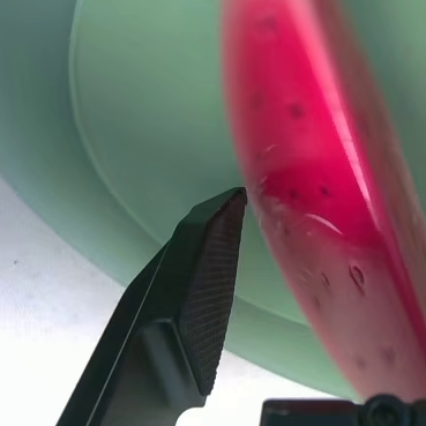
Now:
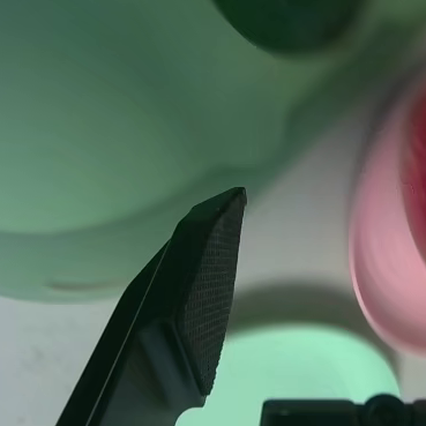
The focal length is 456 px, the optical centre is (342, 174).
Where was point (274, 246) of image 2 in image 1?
out of view
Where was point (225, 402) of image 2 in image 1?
out of view
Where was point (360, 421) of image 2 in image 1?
on the gripper
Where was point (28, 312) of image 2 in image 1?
hidden
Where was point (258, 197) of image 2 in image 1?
out of view
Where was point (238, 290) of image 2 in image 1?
out of view
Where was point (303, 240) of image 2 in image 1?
out of view
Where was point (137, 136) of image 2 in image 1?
out of view
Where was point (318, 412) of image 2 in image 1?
on the gripper
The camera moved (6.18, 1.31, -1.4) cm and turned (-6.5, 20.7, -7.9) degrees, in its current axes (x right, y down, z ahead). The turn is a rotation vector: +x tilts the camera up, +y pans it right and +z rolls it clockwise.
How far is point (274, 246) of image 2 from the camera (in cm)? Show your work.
Match in image 1: out of view, so can't triangulate
Estimated depth: about 21.6 cm
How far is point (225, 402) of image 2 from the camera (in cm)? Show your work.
Match in image 1: out of view, so can't triangulate
Estimated depth: about 21.9 cm
